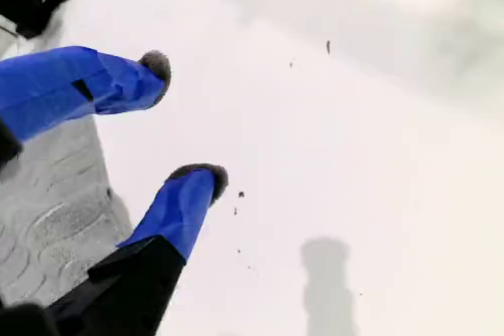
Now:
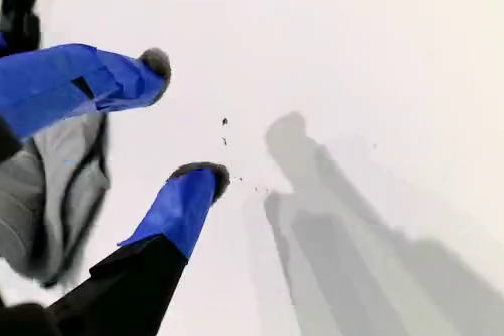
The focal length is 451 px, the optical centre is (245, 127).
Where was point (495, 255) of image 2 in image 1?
out of view
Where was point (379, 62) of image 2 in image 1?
[394, 244]
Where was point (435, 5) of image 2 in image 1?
[450, 228]
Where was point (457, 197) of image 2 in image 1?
out of view
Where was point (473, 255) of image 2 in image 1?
out of view
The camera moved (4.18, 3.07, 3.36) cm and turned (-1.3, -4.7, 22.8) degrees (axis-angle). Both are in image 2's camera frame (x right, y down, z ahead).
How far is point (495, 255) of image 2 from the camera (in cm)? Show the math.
Match in image 1: out of view, so can't triangulate
Estimated depth ≈ 10.1 cm
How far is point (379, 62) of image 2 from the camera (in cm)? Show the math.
Match in image 1: (394, 244)
Lens distortion: small
Without the rotation = (394, 244) rotated by (1.3, 4.7, -22.8) degrees = (468, 161)
Disparity in y = 161 - 62 = 99 px
Pixels from centre = 161 - 127 = 34 px
Depth = (focal length · move down - pixels from centre · move ahead) / disparity = (451 · 3.07 - 34 · 3.36) / 99 = (1384.57 - 114.24) / 99 = 1270.33 / 99 = 12.8 cm
